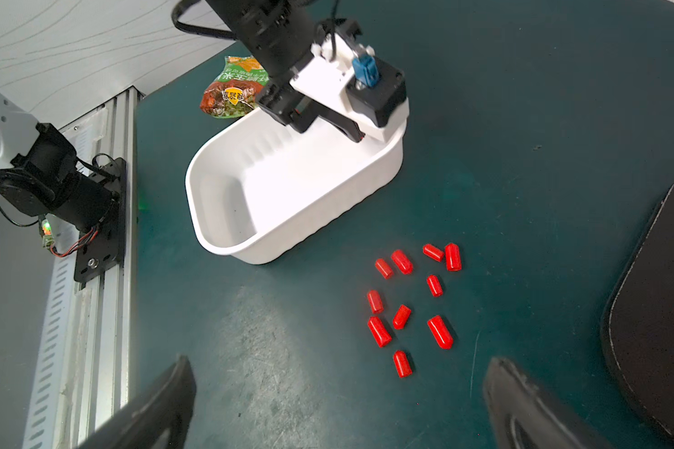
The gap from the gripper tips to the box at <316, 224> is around 24 centimetres.
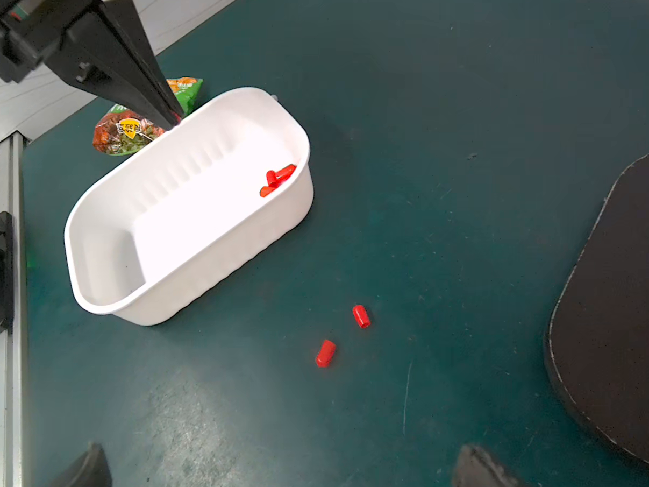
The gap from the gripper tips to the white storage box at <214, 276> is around 27 centimetres.
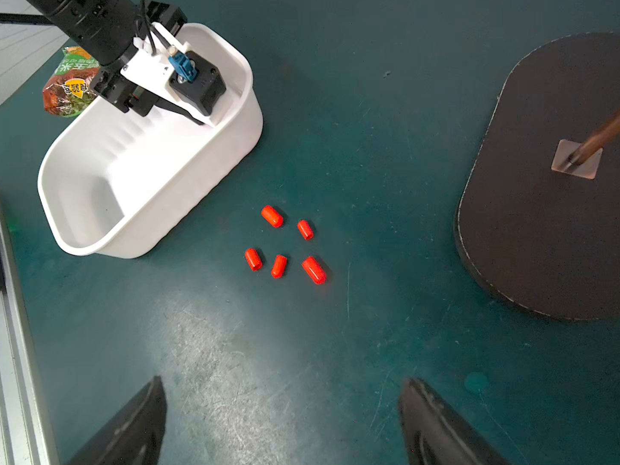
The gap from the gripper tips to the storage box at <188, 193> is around 25 centimetres.
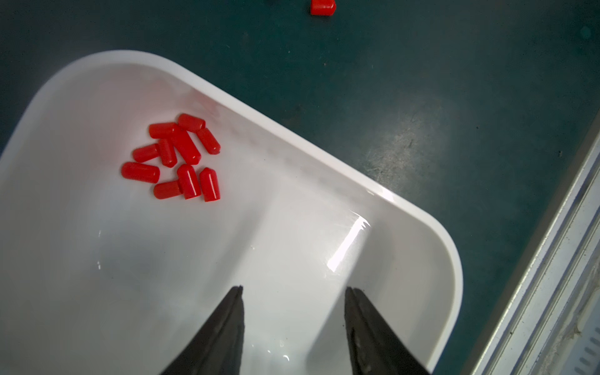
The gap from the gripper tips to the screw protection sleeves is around 13 centimetres.
